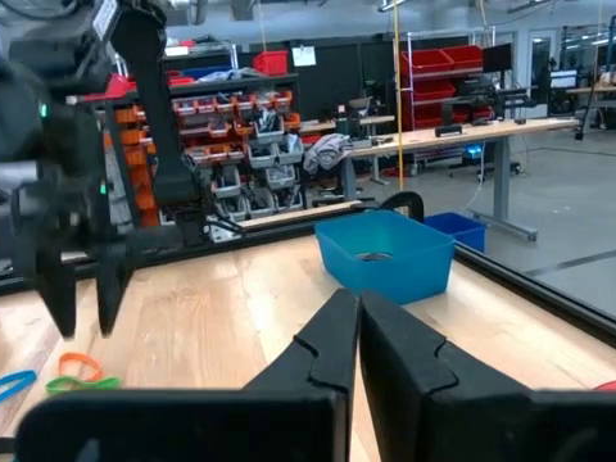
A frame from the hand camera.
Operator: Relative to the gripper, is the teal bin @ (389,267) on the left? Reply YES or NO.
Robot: NO
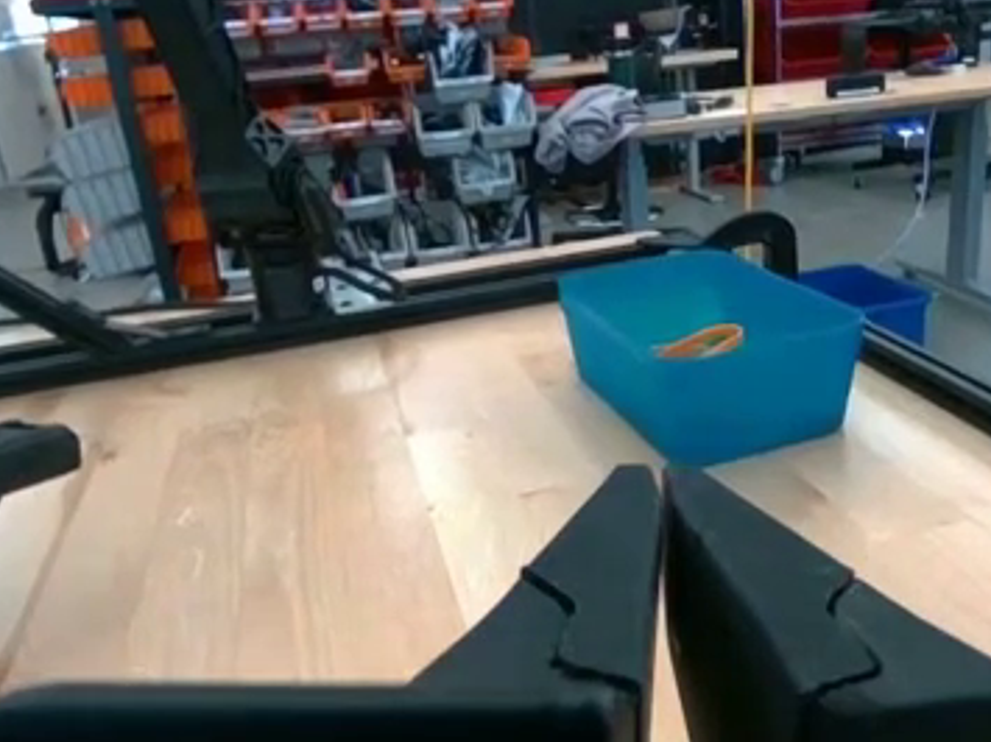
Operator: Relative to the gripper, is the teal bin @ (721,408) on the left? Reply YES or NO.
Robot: NO
